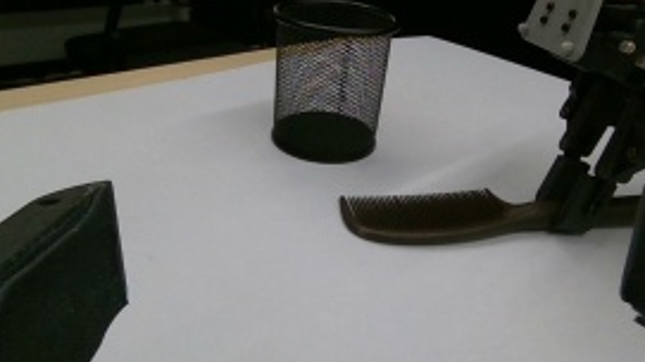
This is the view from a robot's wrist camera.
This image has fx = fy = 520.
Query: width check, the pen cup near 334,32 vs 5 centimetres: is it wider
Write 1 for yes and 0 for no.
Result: 1
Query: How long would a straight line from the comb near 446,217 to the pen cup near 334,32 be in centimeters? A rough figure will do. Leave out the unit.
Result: 14
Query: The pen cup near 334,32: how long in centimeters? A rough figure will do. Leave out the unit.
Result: 13
